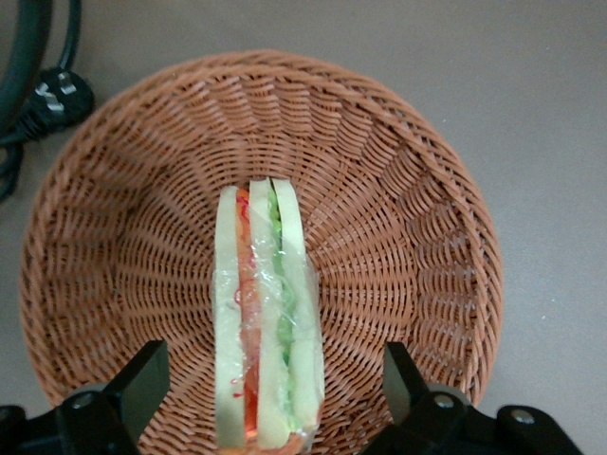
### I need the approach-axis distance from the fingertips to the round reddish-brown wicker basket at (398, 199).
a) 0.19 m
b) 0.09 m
b

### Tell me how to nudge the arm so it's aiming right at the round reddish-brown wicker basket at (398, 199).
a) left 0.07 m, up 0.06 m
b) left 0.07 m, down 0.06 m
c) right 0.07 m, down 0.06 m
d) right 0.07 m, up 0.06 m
d

